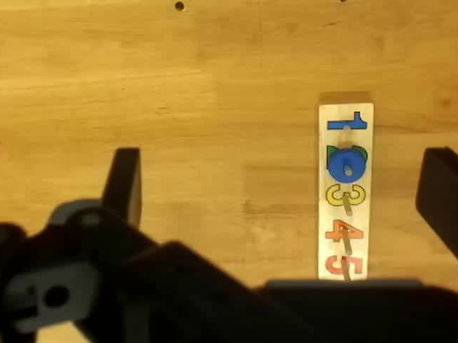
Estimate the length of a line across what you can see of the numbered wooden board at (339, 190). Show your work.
Actual size: about 5.4 cm
Endpoints: (318, 190), (370, 190)
Apparent size = 370 - 318 = 52 px
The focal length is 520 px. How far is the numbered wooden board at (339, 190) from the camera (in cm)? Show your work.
Distance from the camera = focal length * actual size / apparent size = 520 * 5.4 / 52 = 54.0 cm
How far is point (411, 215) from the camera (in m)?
0.566
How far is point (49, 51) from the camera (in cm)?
56.3
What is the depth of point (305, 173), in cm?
56.8
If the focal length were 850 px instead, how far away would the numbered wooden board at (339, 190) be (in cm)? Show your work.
Distance from the camera = focal length * actual size / apparent size = 850 * 5.4 / 52 = 88.3 cm
